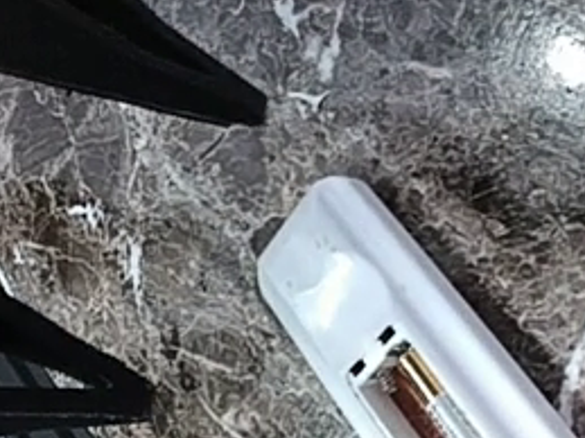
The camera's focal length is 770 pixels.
Would point (220, 197) be farther from the viewpoint than point (428, 98)? Yes or no?
=> Yes
Would point (418, 100) be farther from the viewpoint than point (428, 319)? Yes or no?
=> Yes
Would point (123, 25) be farther from the viewpoint than point (326, 391)? Yes or no?
=> No
Compute the depth of point (102, 84) in camera coordinates. Measure in mm. Leave out the unit.
=> 153
What's the straight distance from point (326, 391) over to point (102, 84)? Measure in mm. Leave out the unit.
=> 134
Say how far point (428, 98) is from point (418, 100). Measure in mm. Leave out the unit.
=> 3
